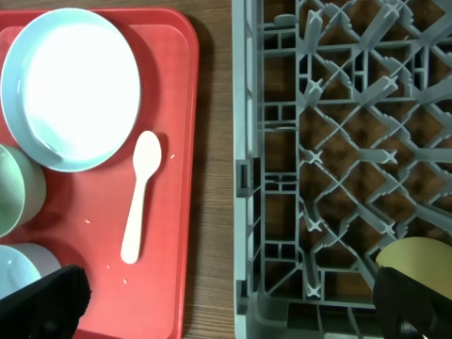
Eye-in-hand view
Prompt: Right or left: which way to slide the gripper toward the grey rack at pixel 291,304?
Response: right

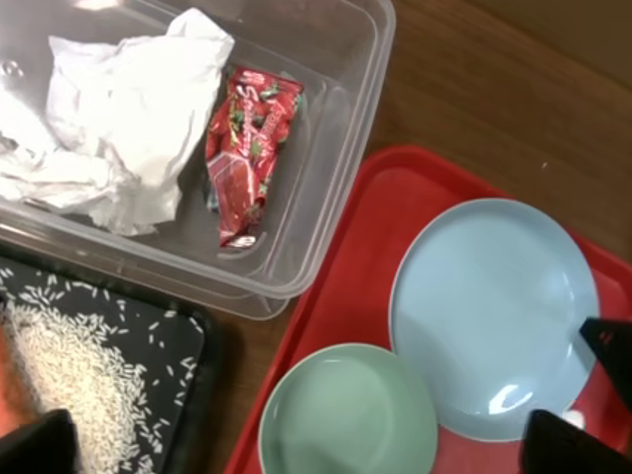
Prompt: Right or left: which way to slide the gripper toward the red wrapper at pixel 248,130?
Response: left

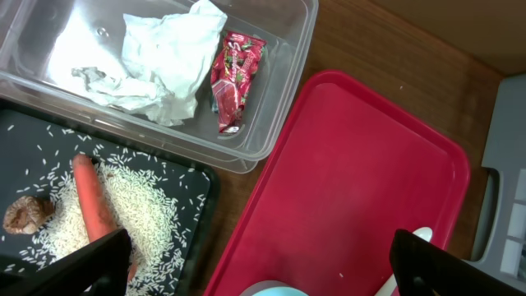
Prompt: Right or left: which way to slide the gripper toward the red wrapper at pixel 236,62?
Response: left

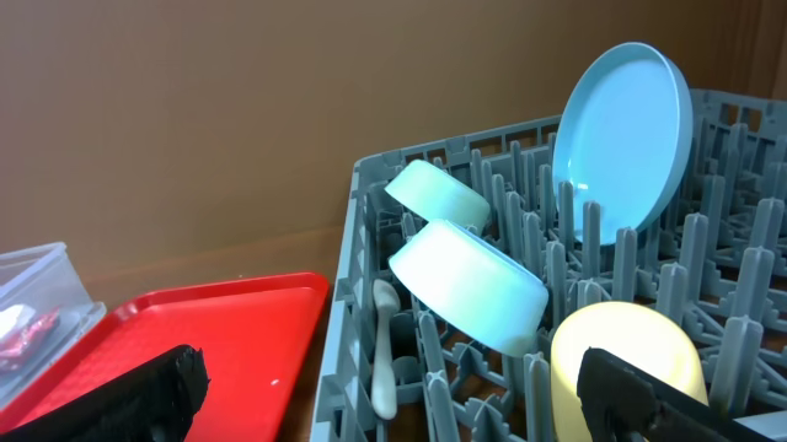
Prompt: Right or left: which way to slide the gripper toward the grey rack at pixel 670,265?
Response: right

